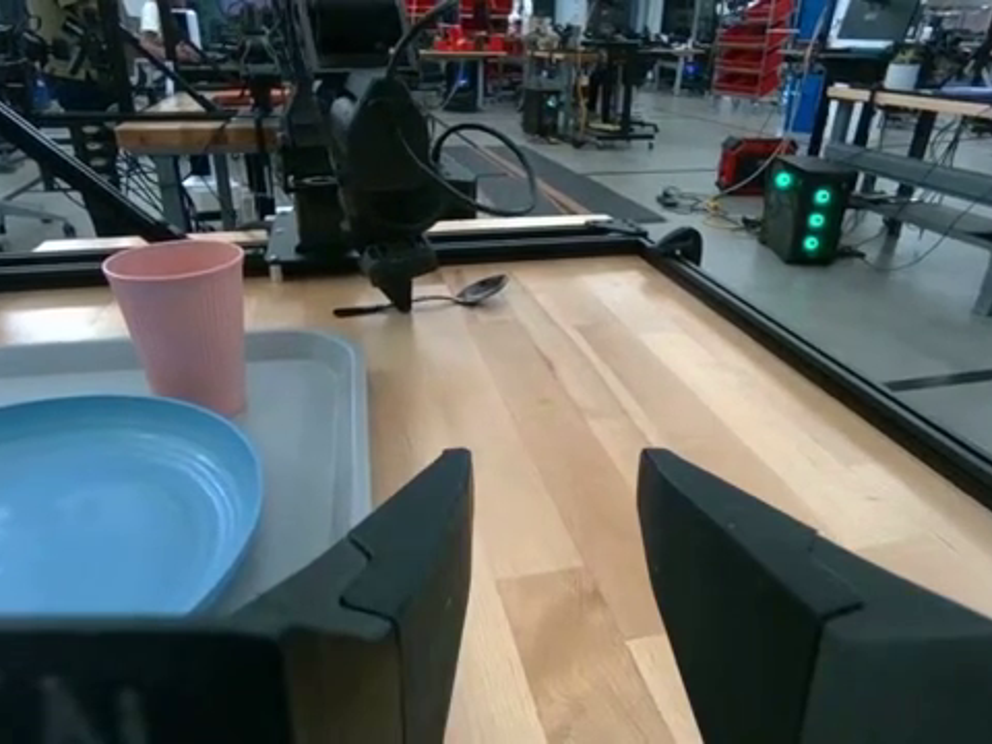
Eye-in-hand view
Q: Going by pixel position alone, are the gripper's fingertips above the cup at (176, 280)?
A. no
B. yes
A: A. no
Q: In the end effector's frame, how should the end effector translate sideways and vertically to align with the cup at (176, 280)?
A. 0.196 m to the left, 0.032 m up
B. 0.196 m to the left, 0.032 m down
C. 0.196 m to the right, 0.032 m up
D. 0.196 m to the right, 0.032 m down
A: B. 0.196 m to the left, 0.032 m down
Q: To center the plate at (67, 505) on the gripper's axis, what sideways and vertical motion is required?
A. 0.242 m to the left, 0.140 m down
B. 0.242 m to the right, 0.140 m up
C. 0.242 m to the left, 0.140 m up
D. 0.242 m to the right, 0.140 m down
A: A. 0.242 m to the left, 0.140 m down
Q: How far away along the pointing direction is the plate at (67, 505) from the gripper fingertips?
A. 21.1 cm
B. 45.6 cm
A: A. 21.1 cm
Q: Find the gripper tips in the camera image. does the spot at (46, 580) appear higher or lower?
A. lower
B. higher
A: A. lower
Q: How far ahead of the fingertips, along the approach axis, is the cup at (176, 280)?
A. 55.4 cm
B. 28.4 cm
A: B. 28.4 cm
